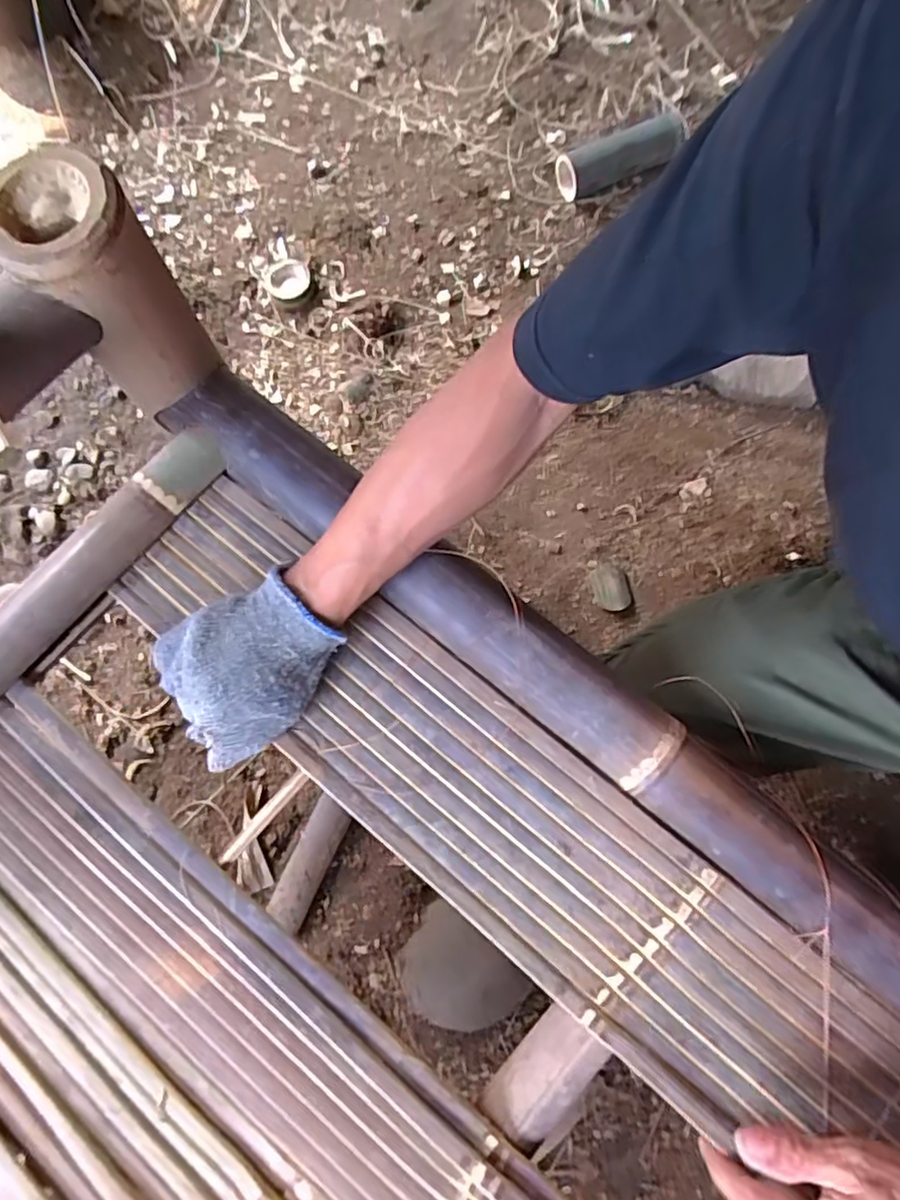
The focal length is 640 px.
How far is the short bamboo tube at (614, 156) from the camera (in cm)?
90.2
